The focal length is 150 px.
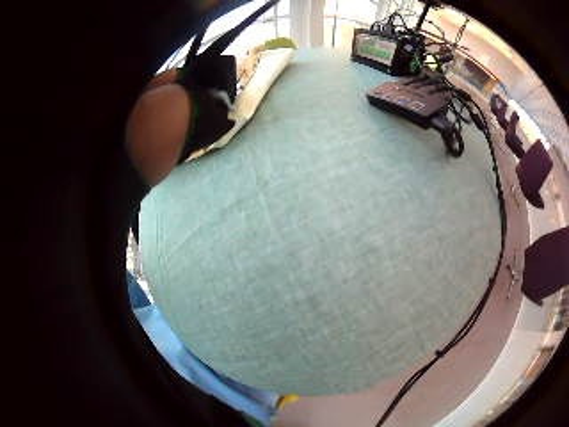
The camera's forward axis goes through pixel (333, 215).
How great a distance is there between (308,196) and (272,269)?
6.4 centimetres

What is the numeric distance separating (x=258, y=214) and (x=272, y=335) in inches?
4.08

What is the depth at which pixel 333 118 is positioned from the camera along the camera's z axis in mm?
140

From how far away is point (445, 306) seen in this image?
3.34 inches

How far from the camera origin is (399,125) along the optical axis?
0.444ft

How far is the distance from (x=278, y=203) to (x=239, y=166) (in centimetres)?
6.9

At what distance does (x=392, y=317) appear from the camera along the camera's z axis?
88 mm

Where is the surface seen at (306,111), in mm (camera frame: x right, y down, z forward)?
(-33, -126, 146)

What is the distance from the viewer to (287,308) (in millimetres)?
92

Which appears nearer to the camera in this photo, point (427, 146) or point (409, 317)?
point (409, 317)

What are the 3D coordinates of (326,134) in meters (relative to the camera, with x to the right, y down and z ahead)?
(-0.007, -0.082, 0.133)

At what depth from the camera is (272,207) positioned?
114 millimetres

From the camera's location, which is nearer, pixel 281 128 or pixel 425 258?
pixel 425 258

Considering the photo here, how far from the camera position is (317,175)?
120 mm

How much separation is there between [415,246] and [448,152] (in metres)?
0.124

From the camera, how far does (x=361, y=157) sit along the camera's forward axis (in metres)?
0.124

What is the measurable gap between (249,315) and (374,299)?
103 millimetres

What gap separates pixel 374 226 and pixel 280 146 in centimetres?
11.8

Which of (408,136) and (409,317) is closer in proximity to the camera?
(409,317)

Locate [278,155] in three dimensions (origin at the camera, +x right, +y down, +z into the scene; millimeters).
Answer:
(-54, -58, 128)

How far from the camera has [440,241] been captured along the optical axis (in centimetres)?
10.1
